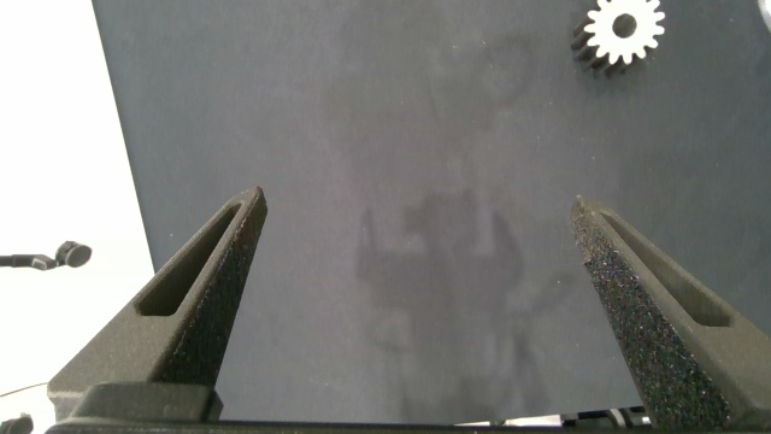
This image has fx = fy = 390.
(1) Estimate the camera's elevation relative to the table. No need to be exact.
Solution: 32 centimetres
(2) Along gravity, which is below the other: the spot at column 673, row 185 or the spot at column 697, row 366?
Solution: the spot at column 673, row 185
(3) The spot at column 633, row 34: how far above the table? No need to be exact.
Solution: 3 centimetres
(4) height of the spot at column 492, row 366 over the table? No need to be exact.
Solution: 0 centimetres
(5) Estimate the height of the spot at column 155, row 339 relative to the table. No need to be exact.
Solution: 26 centimetres
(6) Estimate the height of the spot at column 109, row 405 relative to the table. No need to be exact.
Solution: 27 centimetres
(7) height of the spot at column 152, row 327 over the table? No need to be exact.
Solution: 26 centimetres
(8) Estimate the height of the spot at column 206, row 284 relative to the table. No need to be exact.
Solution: 25 centimetres
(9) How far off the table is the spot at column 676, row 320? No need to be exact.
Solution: 24 centimetres
